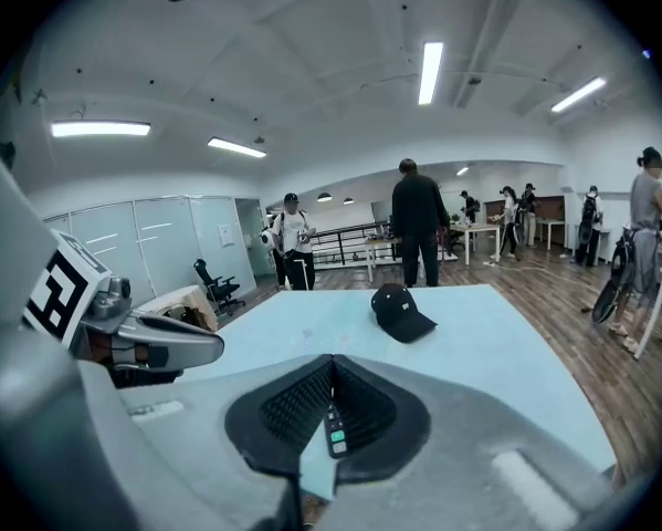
The 3D distance between point (420, 156) and point (461, 245) comes to two hundred eighty-seven centimetres.
The estimated depth of point (255, 330) from the camera is sixty-three centimetres.
Point (418, 314) has a depth from the camera of forty-six centimetres.
Between point (370, 349) and point (347, 287), the one that comes first in depth is point (370, 349).
The image puts point (308, 306) at a depth of seventy-eight centimetres.
The distance from the camera to point (420, 156) comes out to two hundred ninety-four centimetres.
A string stretched from point (370, 349) to point (255, 330) would measure forty-seven centimetres.
